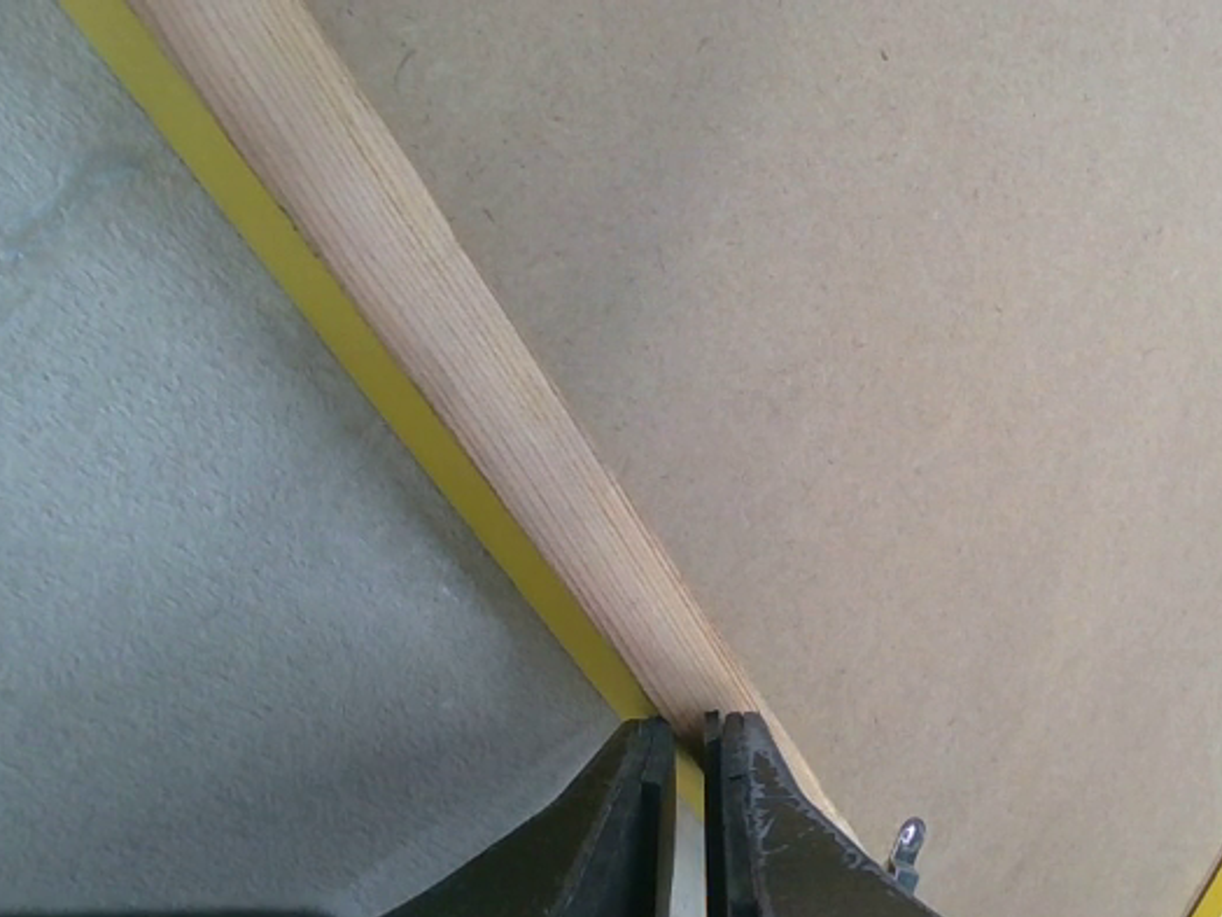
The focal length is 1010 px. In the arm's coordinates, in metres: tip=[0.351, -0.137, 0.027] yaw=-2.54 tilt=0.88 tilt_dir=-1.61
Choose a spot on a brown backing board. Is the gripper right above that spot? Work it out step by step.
Brown backing board: at (975, 281)
Going straight down, the gripper lands at: (661, 723)
Gap right in the image: about 0.068 m
Gap up in the image: about 0.072 m
Image right, in the arm's axes = (cos(yaw), sin(yaw)) = (cos(-2.54), sin(-2.54)) = (-0.824, -0.566)
Image up, in the arm's axes = (-sin(yaw), cos(yaw)) = (0.566, -0.824)
Move = gap right * image right + gap up * image up = 0.068 * (-0.824, -0.566) + 0.072 * (0.566, -0.824) = (-0.015, -0.098) m
Goal = tip + move = (0.351, -0.137) + (-0.015, -0.098) = (0.336, -0.235) m
Length of the move = sqrt((-0.015)^2 + (-0.098)^2) = 0.099 m
Lined up (within 0.02 m)? 0.099 >= 0.02, so no
